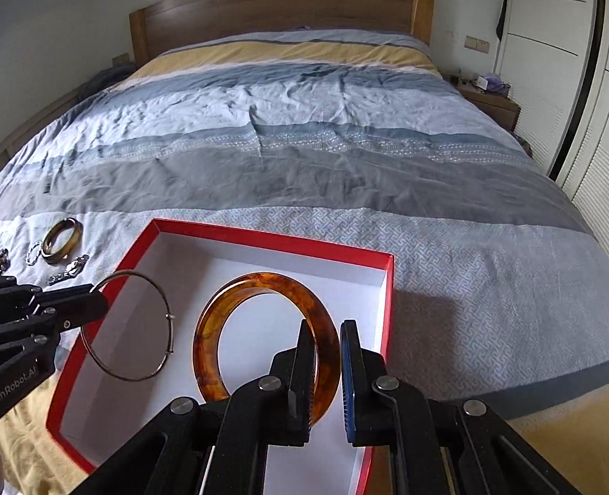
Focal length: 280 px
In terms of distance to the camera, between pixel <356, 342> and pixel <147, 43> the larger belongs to pixel <147, 43>.
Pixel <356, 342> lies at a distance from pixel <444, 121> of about 55.5 centimetres.
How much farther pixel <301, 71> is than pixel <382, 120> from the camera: 31.7 centimetres.
